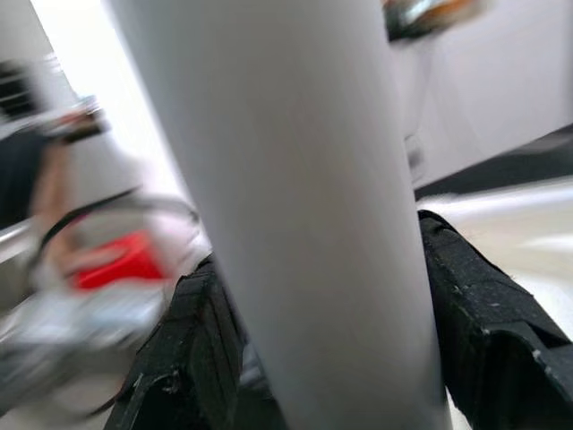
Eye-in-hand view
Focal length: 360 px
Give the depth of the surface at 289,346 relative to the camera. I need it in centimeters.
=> about 6.1 cm
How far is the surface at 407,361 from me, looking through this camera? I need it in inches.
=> about 2.4 in
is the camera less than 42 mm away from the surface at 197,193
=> no
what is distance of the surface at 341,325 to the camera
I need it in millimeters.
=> about 57 mm
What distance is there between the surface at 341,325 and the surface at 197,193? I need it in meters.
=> about 0.031 m
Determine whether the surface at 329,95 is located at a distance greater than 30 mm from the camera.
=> yes
